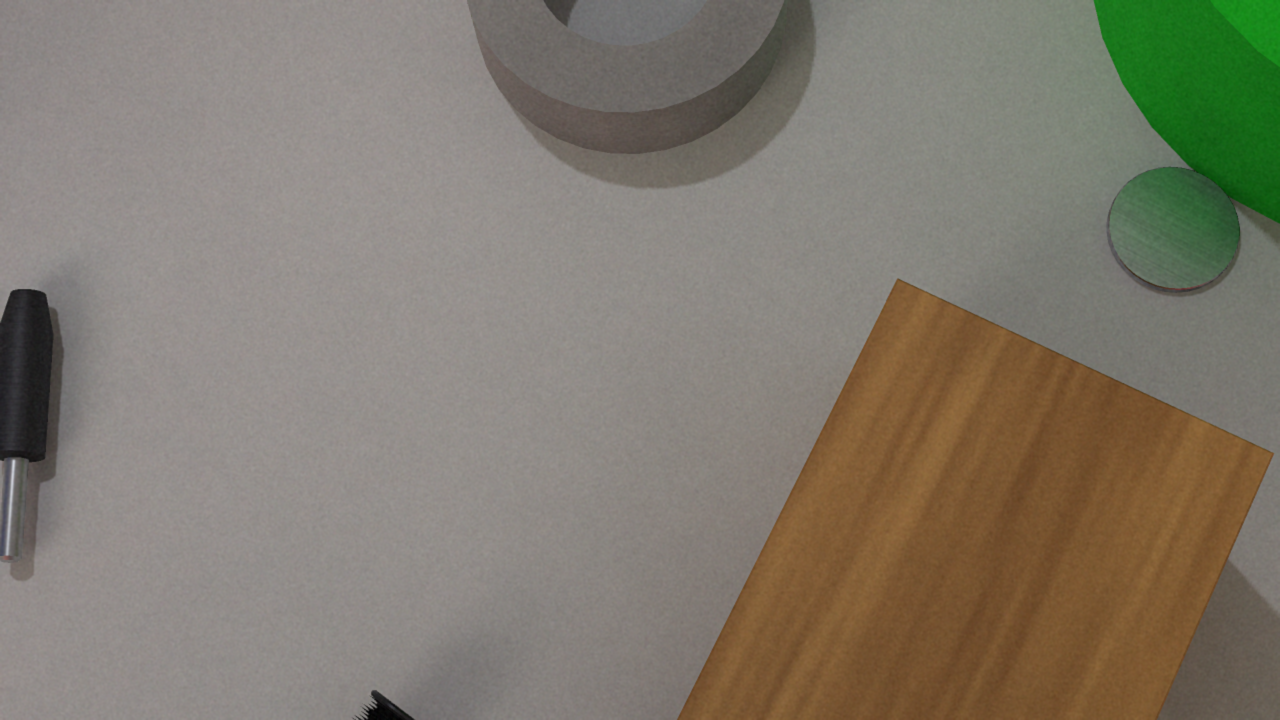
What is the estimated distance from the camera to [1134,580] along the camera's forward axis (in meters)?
0.286

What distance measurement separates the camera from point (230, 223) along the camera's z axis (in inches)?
14.17

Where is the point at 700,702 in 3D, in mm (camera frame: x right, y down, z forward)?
(8, 48, 284)

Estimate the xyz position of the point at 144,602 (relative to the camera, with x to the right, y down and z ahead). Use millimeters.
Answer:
(-83, 41, 342)

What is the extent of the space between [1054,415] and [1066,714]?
0.140 ft

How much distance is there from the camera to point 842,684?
0.930ft

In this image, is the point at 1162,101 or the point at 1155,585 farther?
the point at 1162,101

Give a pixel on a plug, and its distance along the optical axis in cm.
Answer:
(22, 406), 34.3 cm

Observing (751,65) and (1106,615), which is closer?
(1106,615)

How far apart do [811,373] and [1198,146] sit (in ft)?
0.252

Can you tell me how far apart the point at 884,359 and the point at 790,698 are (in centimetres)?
5.1

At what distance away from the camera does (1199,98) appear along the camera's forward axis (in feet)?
1.102

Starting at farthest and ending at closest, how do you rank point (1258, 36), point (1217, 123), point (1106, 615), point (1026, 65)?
point (1026, 65) > point (1217, 123) > point (1258, 36) > point (1106, 615)

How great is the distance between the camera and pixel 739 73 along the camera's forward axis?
0.345m

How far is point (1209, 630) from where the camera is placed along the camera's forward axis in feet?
1.096

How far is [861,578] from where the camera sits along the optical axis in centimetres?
28.7

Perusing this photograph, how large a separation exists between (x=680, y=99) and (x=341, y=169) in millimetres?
64

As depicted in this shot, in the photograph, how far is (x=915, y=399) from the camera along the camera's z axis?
294 mm
